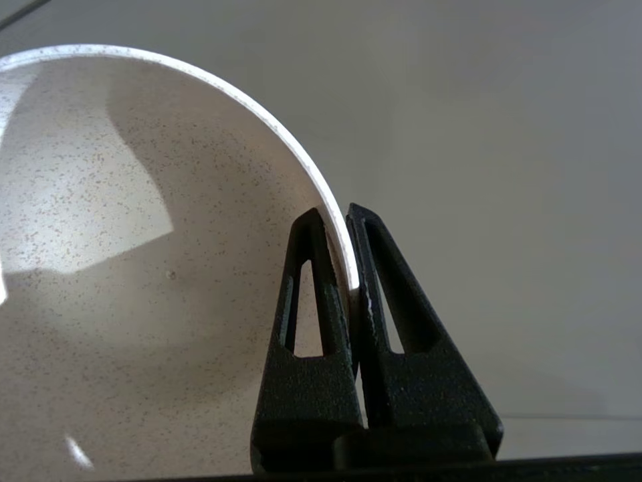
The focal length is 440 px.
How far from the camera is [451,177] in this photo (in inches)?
8.15

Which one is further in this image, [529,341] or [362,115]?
[529,341]

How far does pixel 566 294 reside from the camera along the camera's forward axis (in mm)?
225

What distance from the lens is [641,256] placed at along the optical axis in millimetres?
204

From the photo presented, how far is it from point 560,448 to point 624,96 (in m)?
0.234

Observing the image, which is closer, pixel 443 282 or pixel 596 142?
pixel 596 142

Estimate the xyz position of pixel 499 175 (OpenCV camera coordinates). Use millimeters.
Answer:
(80, -30, 200)

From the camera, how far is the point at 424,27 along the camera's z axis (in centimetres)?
17.5

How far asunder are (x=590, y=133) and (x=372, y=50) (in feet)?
0.313

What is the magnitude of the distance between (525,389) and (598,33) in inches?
7.91

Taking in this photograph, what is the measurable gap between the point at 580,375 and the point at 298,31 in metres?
0.240

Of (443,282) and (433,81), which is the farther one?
(443,282)

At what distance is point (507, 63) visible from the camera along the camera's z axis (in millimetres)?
175

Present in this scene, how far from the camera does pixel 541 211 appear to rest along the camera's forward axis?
20.4 cm

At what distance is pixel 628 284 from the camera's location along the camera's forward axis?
8.39 inches

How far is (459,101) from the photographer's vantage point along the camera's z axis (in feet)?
0.614

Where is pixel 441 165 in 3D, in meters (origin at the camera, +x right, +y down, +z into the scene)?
(0.055, -0.035, 0.205)
